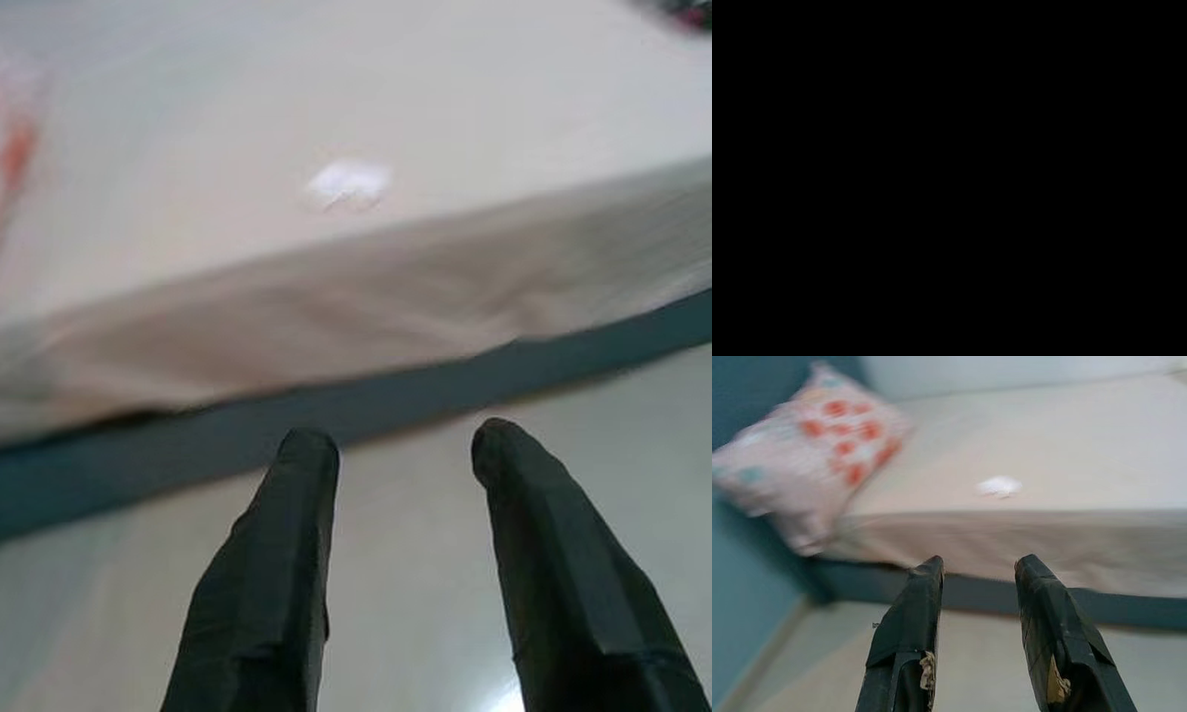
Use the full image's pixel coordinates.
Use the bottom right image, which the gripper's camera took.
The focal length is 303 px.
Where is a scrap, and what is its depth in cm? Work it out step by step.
Position in the image: (1000, 485)
Edge pixels: (978, 484), (1020, 489)
Size in the image = √((1020 − 978)² + (489 − 484)²) = 42 px
Physical size ≈ 11.1 cm
Distance from the camera = focal length × physical size ÷ size in the image = 303 × 11.1 ÷ 42 = 80.1 cm
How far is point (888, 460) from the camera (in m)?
1.003
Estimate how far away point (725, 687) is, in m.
0.855
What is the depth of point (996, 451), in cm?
89.5
